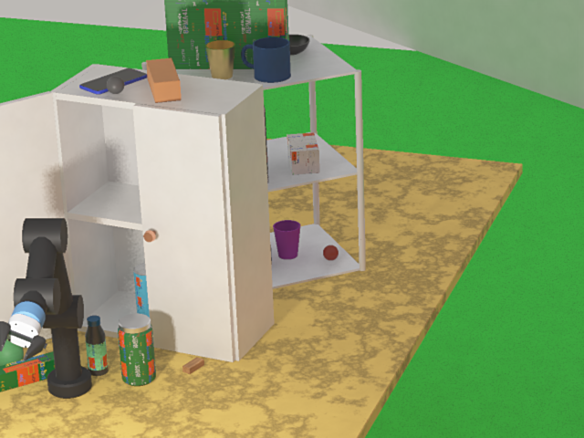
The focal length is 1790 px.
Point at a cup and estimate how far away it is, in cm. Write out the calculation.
Position in the image: (221, 58)
Edge pixels: (208, 59), (234, 59)
Size in the image = 234 - 208 = 26 px
Physical size ~ 6.0 cm
Depth = focal length * physical size / size in the image = 1790 * 6.0 / 26 = 413.1 cm
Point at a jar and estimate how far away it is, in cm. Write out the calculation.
Position in the image: (136, 349)
Edge pixels: (133, 314), (139, 385)
Size in the image = sqrt((139 - 133)**2 + (385 - 314)**2) = 71 px
Physical size ~ 16.1 cm
Depth = focal length * physical size / size in the image = 1790 * 16.1 / 71 = 405.9 cm
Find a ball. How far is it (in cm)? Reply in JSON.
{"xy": [115, 85], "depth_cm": 393.9}
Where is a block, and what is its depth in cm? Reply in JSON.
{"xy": [163, 80], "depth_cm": 389.3}
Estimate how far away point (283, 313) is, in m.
4.277
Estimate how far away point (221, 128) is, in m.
3.836
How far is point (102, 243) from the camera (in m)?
4.281
